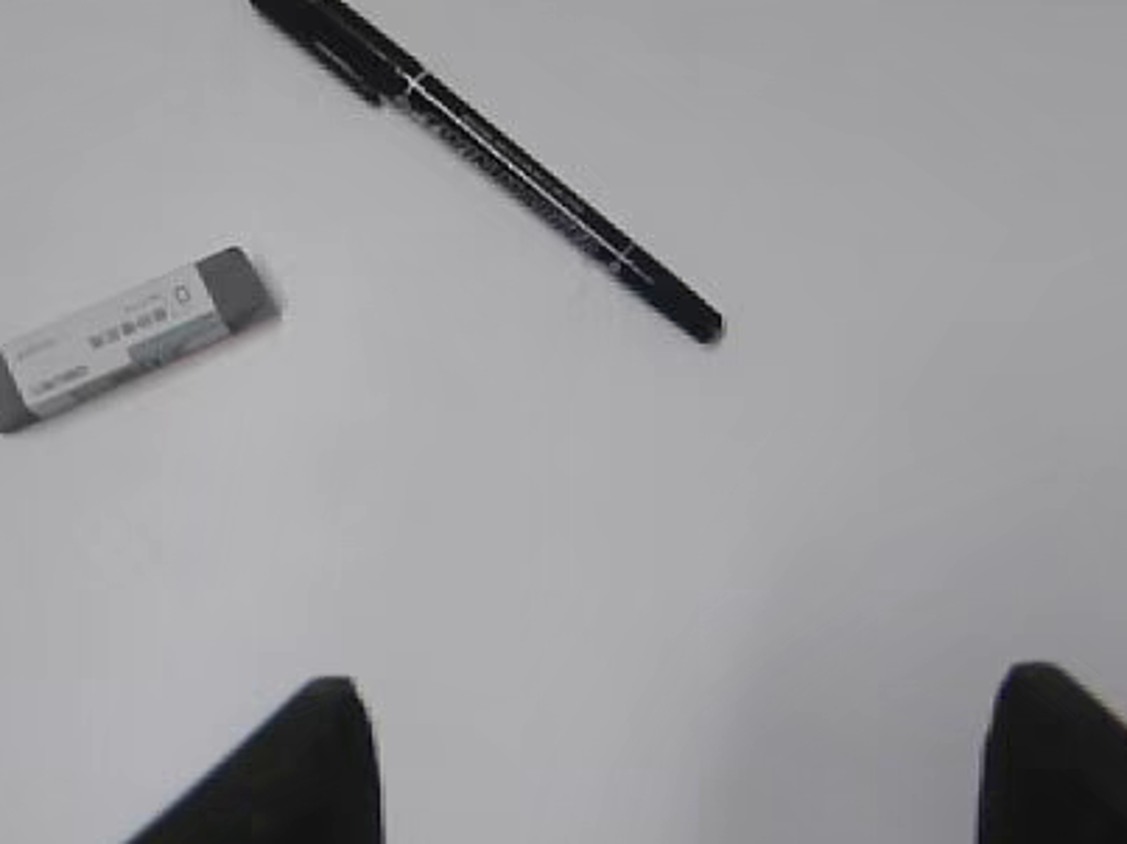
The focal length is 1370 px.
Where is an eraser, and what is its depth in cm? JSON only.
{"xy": [62, 364], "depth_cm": 29.5}
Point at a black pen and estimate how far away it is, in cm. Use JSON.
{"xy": [342, 40], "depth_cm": 31.6}
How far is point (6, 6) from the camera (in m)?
0.316
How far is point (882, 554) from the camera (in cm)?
31.9
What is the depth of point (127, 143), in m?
0.314
